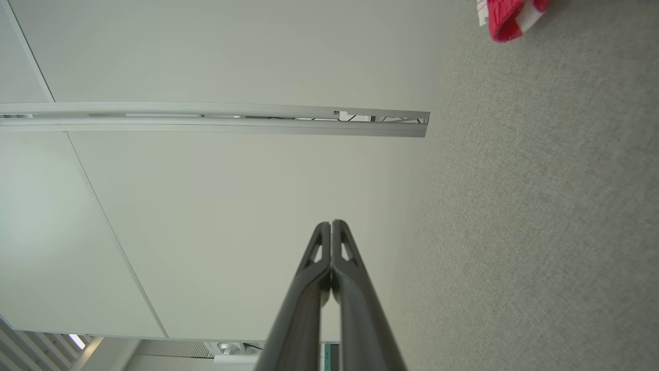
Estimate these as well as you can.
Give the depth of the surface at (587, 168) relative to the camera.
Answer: approximately 12.9cm
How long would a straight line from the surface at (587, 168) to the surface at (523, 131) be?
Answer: approximately 5.4cm
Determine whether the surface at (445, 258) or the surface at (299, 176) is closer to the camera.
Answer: the surface at (445, 258)
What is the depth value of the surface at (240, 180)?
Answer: approximately 72.8cm
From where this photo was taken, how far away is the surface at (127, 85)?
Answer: approximately 60.9cm
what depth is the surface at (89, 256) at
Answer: approximately 81.2cm
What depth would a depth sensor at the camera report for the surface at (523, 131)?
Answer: approximately 17.2cm
